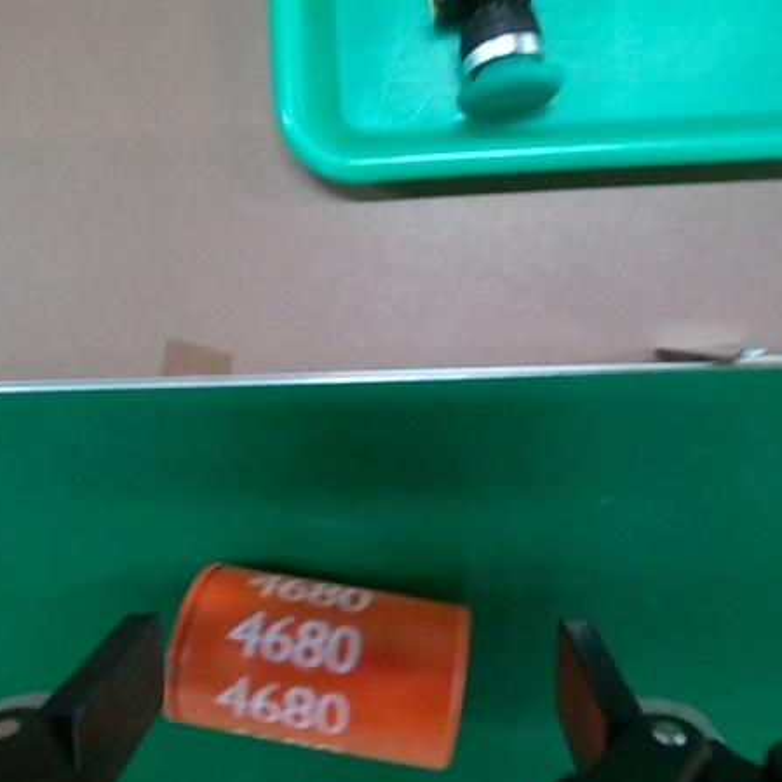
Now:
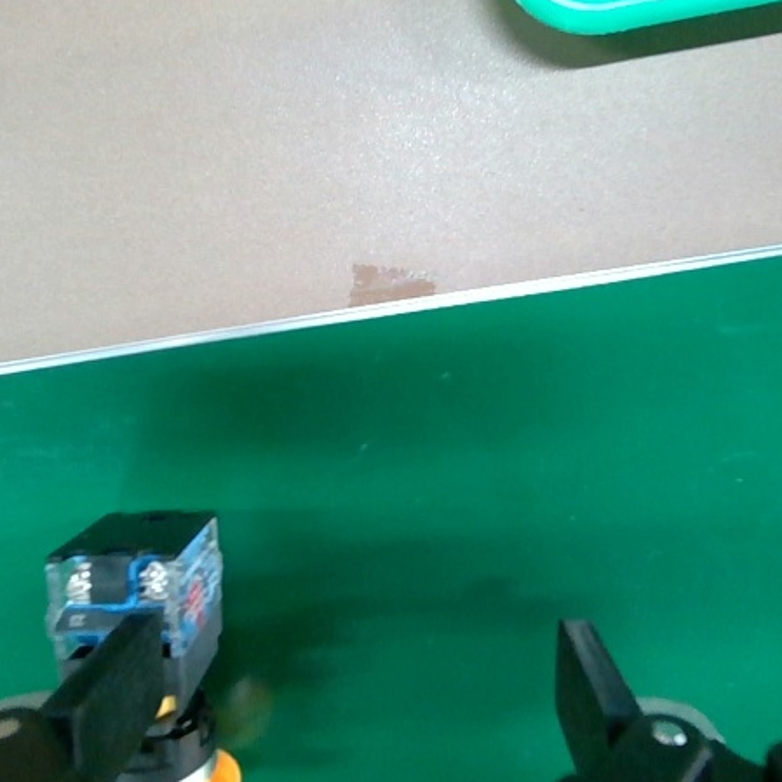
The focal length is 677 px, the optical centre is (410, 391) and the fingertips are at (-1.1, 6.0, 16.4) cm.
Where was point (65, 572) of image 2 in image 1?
out of view
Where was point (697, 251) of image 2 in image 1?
[455, 364]
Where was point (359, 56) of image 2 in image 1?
[180, 174]
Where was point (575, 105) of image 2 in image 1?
[355, 231]
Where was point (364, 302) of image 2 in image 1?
[174, 371]
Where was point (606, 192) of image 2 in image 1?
[378, 304]
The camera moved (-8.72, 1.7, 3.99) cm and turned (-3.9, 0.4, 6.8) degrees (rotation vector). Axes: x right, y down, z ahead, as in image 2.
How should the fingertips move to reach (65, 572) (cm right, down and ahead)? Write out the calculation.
Match in image 1: out of view, so can't triangulate
Depth by eye ≈ 14.5 cm
Right of the camera = (x - centre x) * depth / focal length = (65 - 410) * 14.5 / 677 = -7.4 cm
Down from the camera = (y - centre y) * depth / focal length = (572 - 391) * 14.5 / 677 = 3.9 cm
From the fingertips = (right, down, depth) - fingertips = (-7.4, 3.9, 14.5) - (-1.1, 6.0, 16.4) = (-6.3, -2.1, -1.9) cm
Would the fingertips close on that exact spot? no
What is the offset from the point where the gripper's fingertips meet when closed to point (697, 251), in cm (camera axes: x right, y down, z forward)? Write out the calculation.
Match in image 1: (455, 364)
Lens distortion: small
Without the rotation = (455, 364) rotated by (3.9, -0.4, -6.8) degrees = (444, 313)
Disparity in x = 444 - 697 = -253 px
Pixels from centre = 444 - 410 = 34 px
Depth = (focal length * move right - pixels from centre * move ahead) / disparity = (677 * (-8.72) - 34 * 3.99) / (-253) = (-5903.44 - 135.66) / (-253) = -6039.1 / (-253) = 23.9 cm
Right of the camera = (x - centre x) * depth / focal length = (697 - 410) * 23.9 / 677 = 10.1 cm
Down from the camera = (y - centre y) * depth / focal length = (251 - 391) * 23.9 / 677 = -4.9 cm
From the fingertips = (right, down, depth) - fingertips = (10.1, -4.9, 23.9) - (-1.1, 6.0, 16.4) = (11.2, -10.9, 7.5) cm
Would the fingertips close on that exact spot? no
